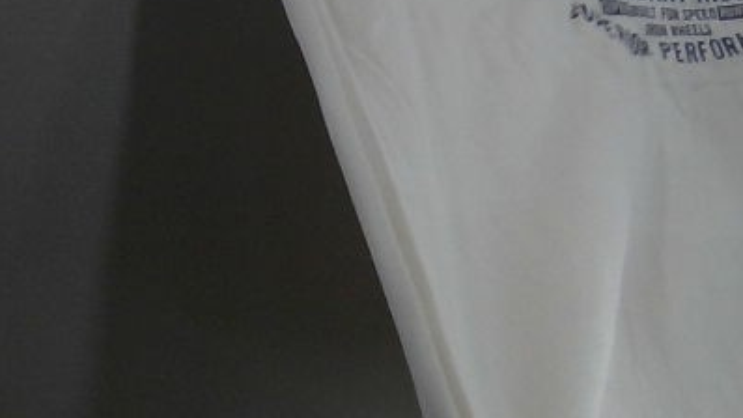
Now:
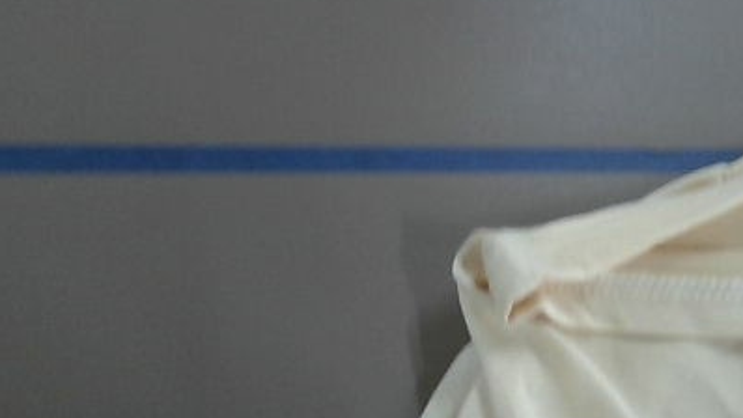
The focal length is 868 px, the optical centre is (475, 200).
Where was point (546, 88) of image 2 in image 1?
out of view
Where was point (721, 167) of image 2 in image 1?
out of view
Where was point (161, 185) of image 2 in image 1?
out of view
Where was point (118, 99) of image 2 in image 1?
out of view
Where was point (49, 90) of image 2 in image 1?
out of view
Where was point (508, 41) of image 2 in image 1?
out of view
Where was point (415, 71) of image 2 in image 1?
out of view
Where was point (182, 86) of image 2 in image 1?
out of view
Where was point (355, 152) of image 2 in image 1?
out of view
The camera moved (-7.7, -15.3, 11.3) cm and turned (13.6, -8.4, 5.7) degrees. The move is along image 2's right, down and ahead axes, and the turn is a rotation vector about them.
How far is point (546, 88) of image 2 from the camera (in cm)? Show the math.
In image 1: out of view, so can't triangulate
Depth: about 31.7 cm
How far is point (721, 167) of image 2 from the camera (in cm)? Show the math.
In image 1: out of view, so can't triangulate
Depth: about 31.1 cm
